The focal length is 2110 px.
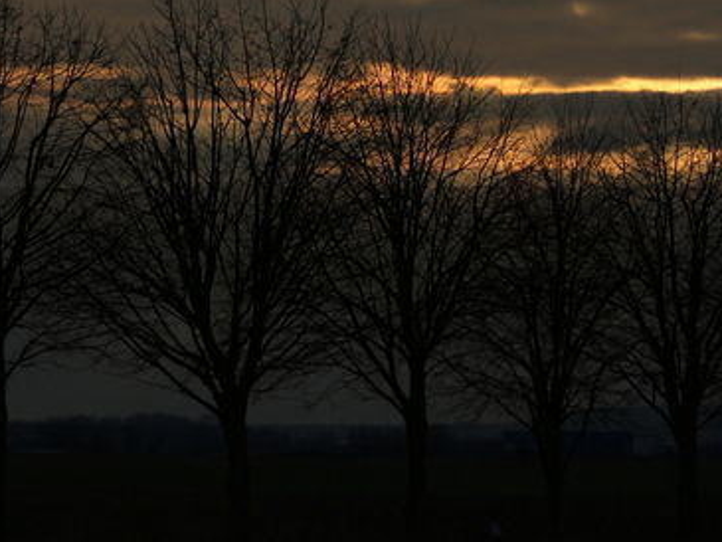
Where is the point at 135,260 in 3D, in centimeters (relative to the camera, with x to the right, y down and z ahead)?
(-379, -18, 3530)

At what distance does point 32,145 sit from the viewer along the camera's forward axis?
3261 cm

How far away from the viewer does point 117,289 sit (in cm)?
3499

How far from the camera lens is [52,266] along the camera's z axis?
108 ft

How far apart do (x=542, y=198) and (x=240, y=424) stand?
1240 centimetres

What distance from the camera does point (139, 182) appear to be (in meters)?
35.7

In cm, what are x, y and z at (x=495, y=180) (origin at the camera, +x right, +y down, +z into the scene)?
(263, -178, 4227)

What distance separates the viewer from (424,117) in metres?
40.9

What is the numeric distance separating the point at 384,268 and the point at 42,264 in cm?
990

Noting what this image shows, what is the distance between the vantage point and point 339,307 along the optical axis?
39.6 meters

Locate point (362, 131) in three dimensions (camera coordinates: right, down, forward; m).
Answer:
(0.02, -2.59, 39.33)

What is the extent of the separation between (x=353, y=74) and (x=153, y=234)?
206 inches

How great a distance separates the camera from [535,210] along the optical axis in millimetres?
45195

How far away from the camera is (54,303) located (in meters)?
33.4

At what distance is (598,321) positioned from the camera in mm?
47569
